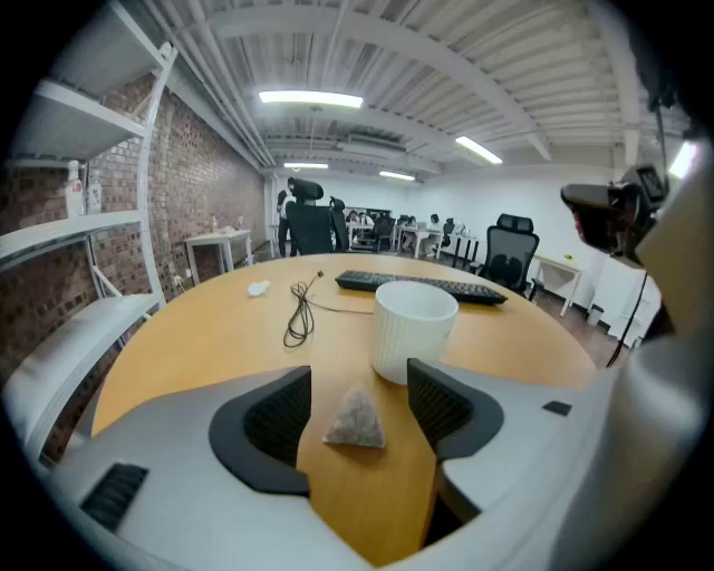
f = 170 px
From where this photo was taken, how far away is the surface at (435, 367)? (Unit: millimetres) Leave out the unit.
76
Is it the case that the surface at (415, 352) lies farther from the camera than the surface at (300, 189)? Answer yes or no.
no
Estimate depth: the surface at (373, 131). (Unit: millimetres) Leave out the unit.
2757
